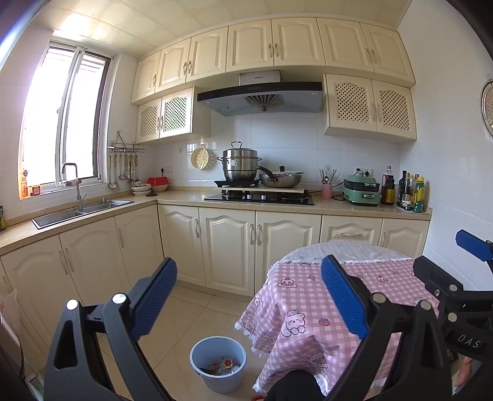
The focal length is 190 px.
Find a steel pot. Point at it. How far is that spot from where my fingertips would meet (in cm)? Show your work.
Where the fingertips would meet: pixel (248, 256), depth ≈ 13.1 cm
Steel pot: pixel (283, 179), depth ≈ 124.7 cm
Forward = object depth - fingertip depth = 124.7 - 13.1 = 111.6 cm
Right of the fingertips ≈ 23.2 cm
Down from the fingertips ≈ -21.7 cm
Straight-line distance = √(forward² + right² + down²) = √(111.6² + 23.2² + (-21.7)²) = 116.0 cm
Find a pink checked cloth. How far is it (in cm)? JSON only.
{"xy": [293, 322], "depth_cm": 34.8}
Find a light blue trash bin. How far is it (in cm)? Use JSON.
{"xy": [209, 350], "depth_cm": 70.8}
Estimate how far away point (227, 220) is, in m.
1.229
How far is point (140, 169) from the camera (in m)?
1.781
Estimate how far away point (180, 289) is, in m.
1.463
